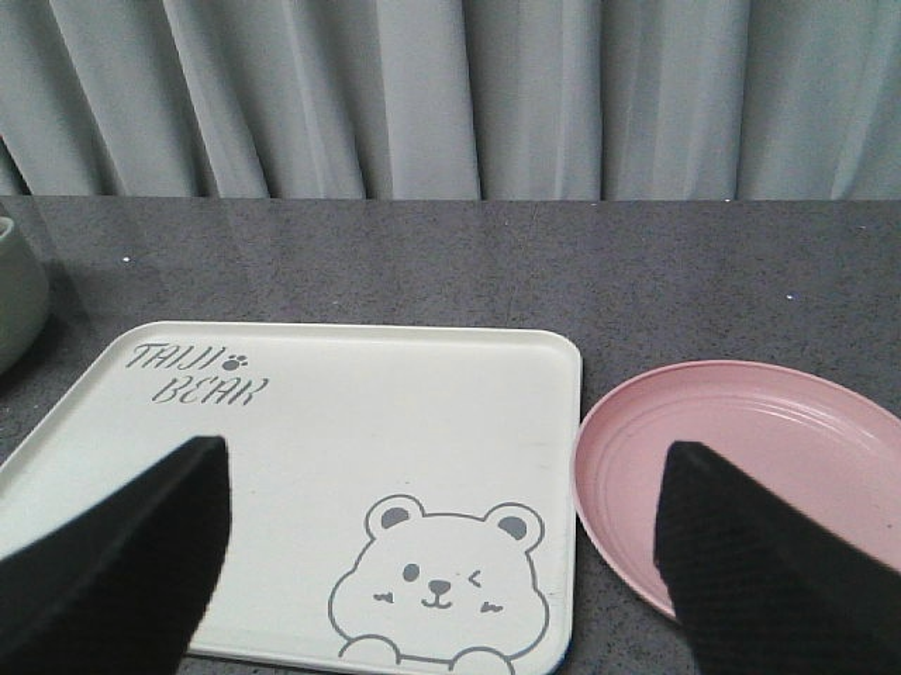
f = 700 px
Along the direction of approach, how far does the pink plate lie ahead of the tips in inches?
10.6 inches
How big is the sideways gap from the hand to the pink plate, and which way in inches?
right: 8.7 inches
